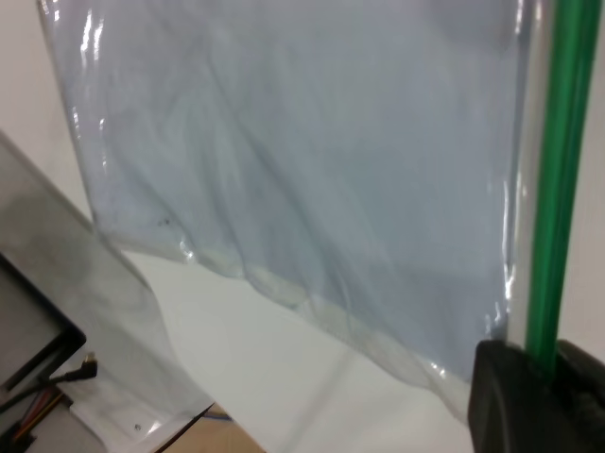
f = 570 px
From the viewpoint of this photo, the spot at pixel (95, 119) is 10 inches away.
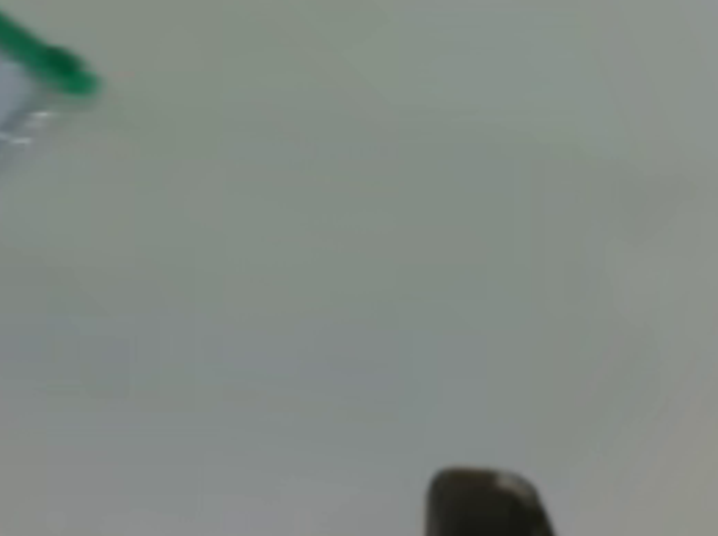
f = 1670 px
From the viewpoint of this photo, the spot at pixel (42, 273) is 20 inches away.
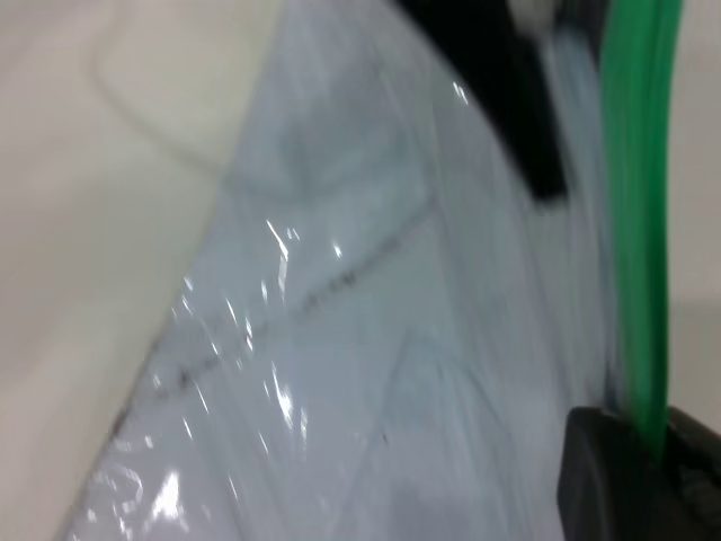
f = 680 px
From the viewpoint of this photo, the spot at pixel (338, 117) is 11 inches away.
